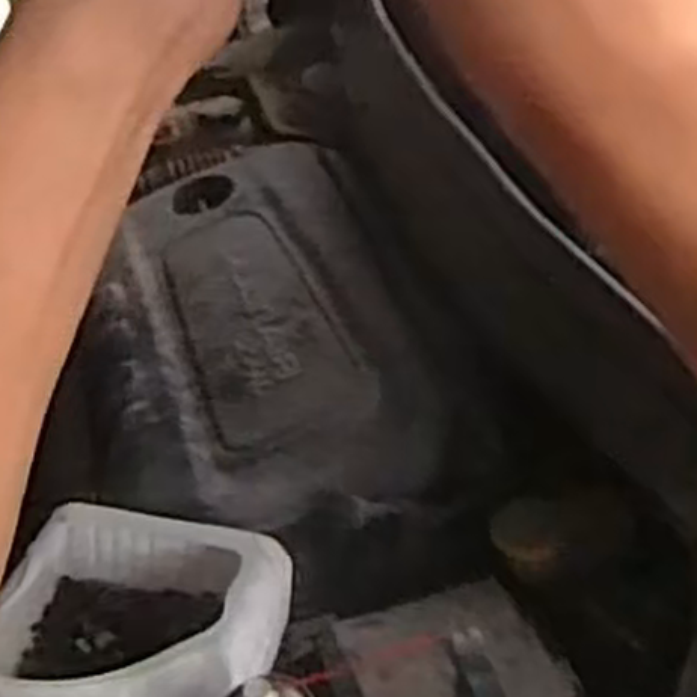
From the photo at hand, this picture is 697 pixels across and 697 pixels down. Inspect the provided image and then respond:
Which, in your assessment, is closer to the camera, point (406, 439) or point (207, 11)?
point (207, 11)

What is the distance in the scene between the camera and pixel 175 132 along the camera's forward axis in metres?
1.52

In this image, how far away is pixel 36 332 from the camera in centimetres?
31.8

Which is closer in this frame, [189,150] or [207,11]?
[207,11]

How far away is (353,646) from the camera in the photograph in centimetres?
90.1

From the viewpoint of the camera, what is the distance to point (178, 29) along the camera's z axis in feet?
0.99

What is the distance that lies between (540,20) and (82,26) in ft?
0.36

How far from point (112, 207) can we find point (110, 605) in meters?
0.72

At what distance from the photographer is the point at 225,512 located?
102.6 cm

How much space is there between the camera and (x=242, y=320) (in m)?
1.19

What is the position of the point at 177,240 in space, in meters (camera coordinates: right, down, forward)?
(-0.196, -0.122, 1.372)

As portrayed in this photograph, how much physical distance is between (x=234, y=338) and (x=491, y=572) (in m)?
0.34

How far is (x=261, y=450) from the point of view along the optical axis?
104.7 cm

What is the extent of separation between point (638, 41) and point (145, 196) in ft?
4.10

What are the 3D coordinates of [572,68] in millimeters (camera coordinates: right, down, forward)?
(53, -66, 290)

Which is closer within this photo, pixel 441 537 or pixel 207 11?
pixel 207 11

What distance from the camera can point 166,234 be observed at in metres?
1.39

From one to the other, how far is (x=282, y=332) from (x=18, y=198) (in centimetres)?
84.8

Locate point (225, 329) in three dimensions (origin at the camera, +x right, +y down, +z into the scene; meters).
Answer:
(-0.122, -0.018, 1.179)

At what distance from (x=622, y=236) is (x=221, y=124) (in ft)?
4.34

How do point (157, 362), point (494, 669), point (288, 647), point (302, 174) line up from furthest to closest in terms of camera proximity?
point (302, 174), point (157, 362), point (288, 647), point (494, 669)

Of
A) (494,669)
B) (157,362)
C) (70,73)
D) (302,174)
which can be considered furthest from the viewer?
(302,174)

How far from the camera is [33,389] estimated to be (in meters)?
0.33
